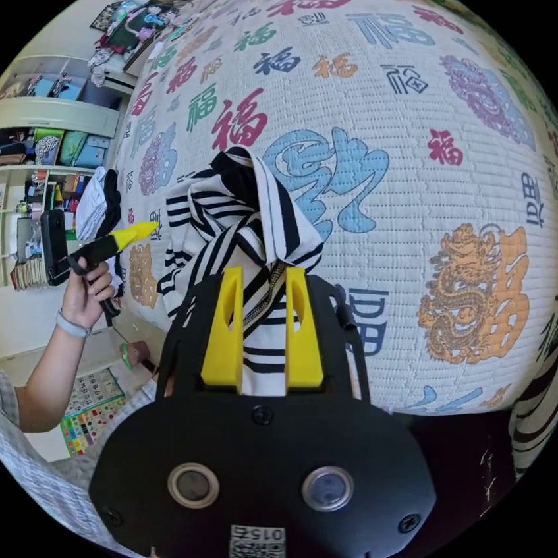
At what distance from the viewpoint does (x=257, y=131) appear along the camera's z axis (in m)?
0.214

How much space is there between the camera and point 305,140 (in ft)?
0.623

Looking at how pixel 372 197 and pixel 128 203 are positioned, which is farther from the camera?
pixel 128 203

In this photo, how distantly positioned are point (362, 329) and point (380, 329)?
2.1 centimetres

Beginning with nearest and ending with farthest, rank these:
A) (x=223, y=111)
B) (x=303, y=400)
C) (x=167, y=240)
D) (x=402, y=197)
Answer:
(x=303, y=400) < (x=402, y=197) < (x=223, y=111) < (x=167, y=240)

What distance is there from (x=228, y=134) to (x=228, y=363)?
31.6 cm

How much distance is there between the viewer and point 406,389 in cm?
18.0

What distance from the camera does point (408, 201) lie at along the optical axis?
0.157m

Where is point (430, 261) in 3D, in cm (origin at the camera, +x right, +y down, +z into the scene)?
(15.8, -1.7, 15.7)

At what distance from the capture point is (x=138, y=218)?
39.4 cm

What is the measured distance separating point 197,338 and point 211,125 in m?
0.353

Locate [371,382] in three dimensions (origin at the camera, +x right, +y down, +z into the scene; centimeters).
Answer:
(11.8, 12.9, 19.8)

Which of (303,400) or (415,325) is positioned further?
(415,325)

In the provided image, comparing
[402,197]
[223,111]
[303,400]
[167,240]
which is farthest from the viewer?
[167,240]

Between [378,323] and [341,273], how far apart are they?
71 mm

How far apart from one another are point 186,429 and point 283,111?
31.3 centimetres

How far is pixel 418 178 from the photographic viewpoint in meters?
0.148

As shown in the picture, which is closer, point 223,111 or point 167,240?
point 223,111

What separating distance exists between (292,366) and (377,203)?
0.604ft

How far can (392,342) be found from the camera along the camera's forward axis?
0.185 metres

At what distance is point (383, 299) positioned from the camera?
0.185 m

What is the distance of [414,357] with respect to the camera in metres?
0.174

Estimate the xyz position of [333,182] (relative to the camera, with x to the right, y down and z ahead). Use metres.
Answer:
(0.063, -0.107, 0.187)
